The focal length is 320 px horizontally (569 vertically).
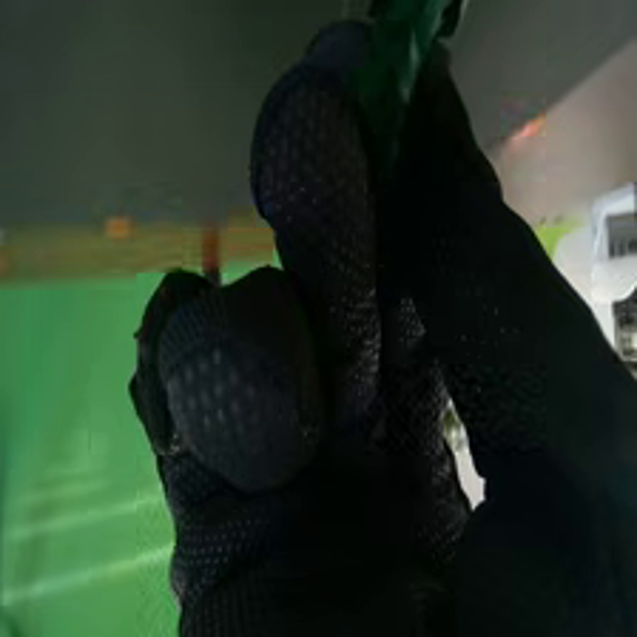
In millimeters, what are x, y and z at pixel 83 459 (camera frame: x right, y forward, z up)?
(-748, 1002, -253)

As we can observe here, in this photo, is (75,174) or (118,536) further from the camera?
(118,536)

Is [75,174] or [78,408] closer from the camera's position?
[75,174]

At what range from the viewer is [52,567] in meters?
1.00

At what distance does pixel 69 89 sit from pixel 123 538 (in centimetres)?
113.4

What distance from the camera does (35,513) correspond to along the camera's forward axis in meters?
0.99

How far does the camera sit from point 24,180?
21.0cm

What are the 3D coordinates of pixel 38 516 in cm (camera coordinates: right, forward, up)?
(-87.9, 98.9, -34.9)

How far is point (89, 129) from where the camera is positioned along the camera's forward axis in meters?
0.19

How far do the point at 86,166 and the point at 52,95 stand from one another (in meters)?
0.05

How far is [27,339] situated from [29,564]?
398 millimetres

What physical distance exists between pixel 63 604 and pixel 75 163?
1.19m

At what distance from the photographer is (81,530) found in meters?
1.02

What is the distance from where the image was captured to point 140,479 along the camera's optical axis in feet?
3.46

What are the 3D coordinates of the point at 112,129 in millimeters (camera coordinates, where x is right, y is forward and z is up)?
(-126, 192, 63)

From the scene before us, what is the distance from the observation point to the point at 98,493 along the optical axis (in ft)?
3.35

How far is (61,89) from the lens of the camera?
16.4 centimetres

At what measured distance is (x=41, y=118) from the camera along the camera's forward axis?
0.572 feet

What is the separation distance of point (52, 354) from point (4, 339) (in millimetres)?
121

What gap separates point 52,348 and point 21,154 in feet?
3.25
